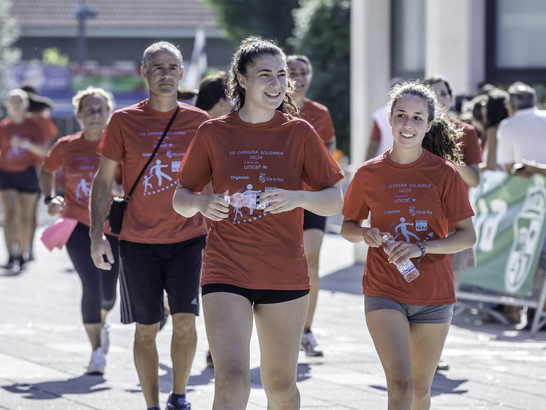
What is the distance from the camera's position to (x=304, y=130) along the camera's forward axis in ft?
29.2

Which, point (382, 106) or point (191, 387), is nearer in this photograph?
point (191, 387)

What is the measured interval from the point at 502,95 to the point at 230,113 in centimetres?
1021

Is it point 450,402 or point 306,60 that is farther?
point 306,60

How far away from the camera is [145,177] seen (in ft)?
36.4

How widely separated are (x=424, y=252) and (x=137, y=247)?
2.63 meters

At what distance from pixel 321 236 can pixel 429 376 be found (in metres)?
5.68

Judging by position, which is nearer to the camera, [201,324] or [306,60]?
[306,60]

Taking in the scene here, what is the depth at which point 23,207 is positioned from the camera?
26.3 meters

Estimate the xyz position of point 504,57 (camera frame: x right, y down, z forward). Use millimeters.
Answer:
(2840, -1803, 24350)

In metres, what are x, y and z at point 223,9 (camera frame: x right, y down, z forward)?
(-1.82, -7.14, 72.75)

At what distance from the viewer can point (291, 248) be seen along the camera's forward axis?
344 inches

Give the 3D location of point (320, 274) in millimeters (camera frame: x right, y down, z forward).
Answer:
(598, 876, 25251)

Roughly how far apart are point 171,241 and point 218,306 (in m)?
2.62

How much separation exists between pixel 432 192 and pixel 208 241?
1.07 meters

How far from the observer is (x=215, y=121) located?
895 cm

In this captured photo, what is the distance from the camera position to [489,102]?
1891cm

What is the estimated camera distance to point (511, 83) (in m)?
24.3

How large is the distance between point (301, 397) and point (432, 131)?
282cm

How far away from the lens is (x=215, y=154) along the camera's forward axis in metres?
8.77

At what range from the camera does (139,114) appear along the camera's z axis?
1126 centimetres

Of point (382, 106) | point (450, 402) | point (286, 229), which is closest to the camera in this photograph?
point (286, 229)

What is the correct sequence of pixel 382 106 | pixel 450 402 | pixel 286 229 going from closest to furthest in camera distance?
pixel 286 229 → pixel 450 402 → pixel 382 106
